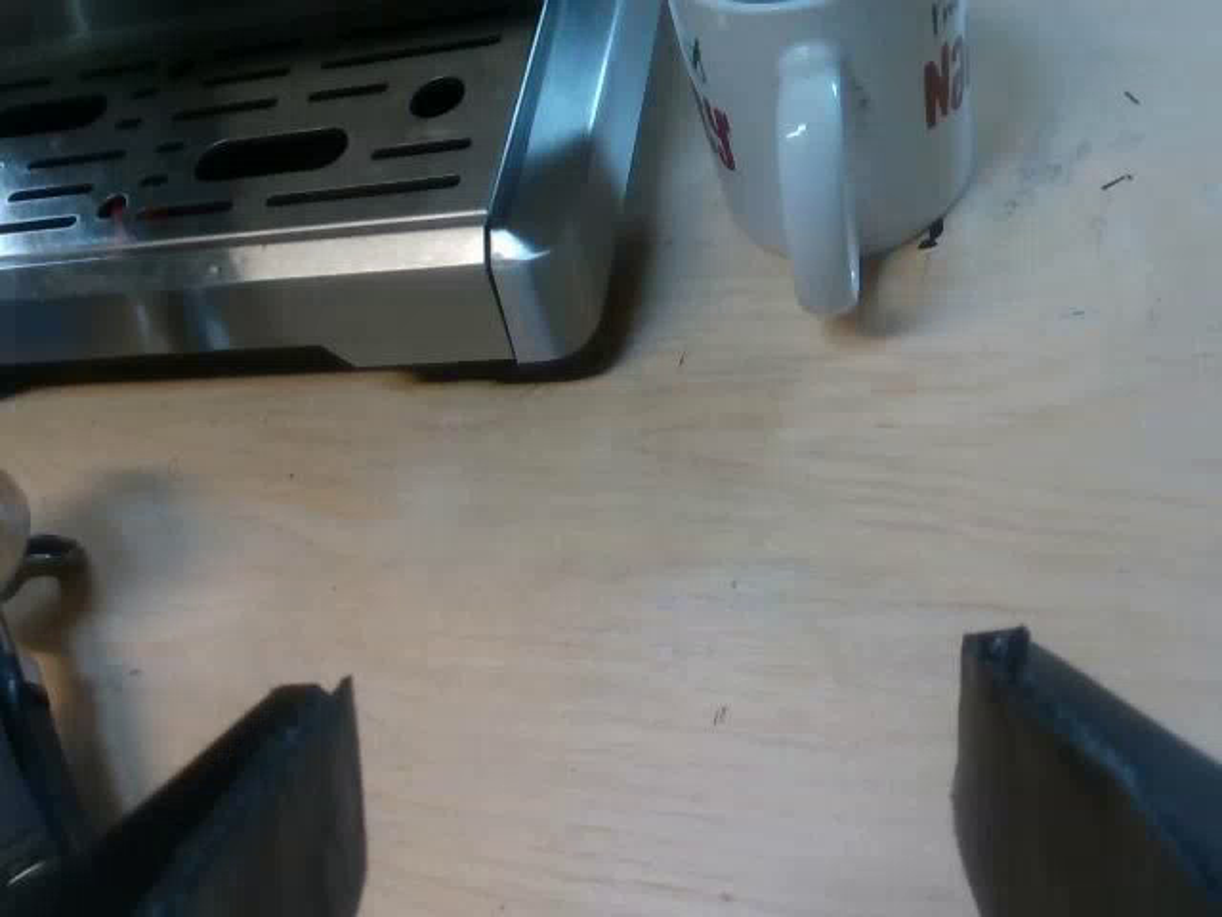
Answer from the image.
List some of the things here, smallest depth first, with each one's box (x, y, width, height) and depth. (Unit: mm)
- white mug: [670, 0, 304, 315]; 290 mm
- silver espresso machine: [0, 0, 663, 371]; 361 mm

